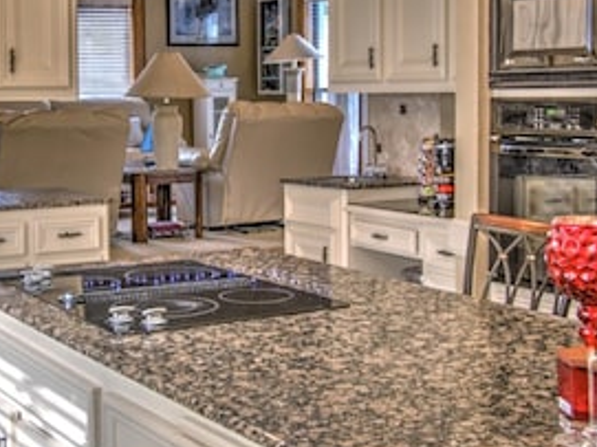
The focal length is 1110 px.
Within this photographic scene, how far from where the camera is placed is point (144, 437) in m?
1.91

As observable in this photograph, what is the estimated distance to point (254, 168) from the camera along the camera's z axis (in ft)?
27.6

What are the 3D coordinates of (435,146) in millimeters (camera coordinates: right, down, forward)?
(565, -325, 4761)

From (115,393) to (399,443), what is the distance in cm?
67

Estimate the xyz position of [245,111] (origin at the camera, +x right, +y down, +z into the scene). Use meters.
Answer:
(-0.38, -0.82, 8.06)

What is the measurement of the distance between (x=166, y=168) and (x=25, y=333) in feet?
19.8

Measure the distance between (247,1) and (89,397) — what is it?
33.2 feet

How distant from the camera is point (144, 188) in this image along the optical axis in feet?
26.9

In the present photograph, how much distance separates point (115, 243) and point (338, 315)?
598cm

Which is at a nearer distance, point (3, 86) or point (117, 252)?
point (3, 86)

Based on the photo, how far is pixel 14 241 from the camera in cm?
439

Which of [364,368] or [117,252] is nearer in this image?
[364,368]

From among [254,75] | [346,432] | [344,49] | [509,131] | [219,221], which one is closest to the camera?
[346,432]

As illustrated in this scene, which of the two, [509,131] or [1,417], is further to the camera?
[509,131]

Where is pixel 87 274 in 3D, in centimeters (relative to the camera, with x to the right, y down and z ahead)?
(-54, 13, 281)

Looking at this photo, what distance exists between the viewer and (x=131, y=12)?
37.2 feet

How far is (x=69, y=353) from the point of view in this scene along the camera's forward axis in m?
2.18

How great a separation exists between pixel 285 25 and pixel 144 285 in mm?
9049

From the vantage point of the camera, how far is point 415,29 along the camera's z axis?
5.04m

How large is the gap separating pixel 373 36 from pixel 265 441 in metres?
3.90

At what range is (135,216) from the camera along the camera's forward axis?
8.24 m

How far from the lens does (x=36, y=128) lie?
22.2ft

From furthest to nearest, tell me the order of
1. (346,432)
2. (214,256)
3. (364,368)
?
1. (214,256)
2. (364,368)
3. (346,432)
